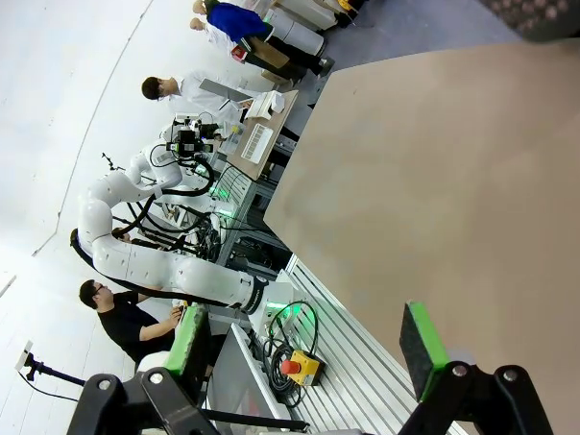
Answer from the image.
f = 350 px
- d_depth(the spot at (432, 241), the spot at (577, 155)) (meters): 0.19
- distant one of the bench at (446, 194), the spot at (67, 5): spot at (67, 5)
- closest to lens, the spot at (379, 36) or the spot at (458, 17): spot at (458, 17)
